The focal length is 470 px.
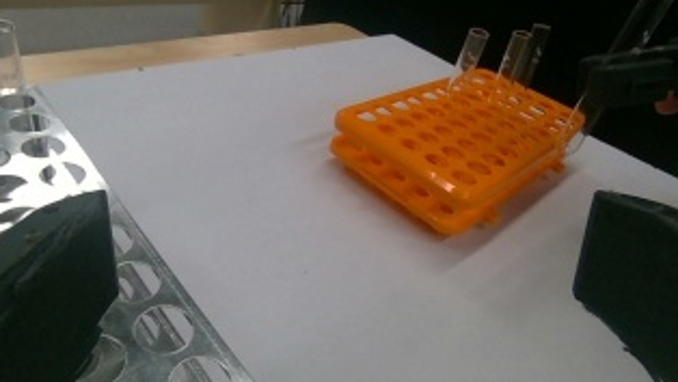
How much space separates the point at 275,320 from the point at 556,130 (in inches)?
12.15

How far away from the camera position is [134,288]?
0.160m

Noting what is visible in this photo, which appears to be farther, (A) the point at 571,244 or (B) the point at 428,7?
(B) the point at 428,7

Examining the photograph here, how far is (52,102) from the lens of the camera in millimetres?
361

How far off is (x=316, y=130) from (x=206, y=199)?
0.477 ft

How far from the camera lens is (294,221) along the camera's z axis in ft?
1.059

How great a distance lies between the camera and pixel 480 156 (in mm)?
356

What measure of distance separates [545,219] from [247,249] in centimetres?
25.4

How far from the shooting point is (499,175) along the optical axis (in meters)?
0.340

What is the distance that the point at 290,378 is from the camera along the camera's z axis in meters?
0.228

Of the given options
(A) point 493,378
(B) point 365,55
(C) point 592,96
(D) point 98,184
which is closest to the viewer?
(D) point 98,184

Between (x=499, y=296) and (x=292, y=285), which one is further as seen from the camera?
(x=499, y=296)

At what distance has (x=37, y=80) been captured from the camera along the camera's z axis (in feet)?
1.377

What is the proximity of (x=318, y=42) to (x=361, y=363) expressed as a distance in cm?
52.3

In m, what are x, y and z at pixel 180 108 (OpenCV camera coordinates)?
(-0.140, -0.072, 0.401)

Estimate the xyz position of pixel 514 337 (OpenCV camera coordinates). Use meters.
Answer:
(0.104, 0.088, 0.289)

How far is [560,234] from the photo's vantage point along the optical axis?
1.283 feet

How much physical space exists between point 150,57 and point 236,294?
36.5cm

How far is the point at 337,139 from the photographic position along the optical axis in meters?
0.378

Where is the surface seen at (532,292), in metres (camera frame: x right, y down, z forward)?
(0.129, 0.068, 0.326)

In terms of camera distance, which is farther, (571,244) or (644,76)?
(571,244)

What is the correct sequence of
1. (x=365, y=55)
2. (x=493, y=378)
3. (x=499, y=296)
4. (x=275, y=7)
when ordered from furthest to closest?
1. (x=275, y=7)
2. (x=365, y=55)
3. (x=499, y=296)
4. (x=493, y=378)

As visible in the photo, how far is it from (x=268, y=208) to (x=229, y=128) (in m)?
0.105
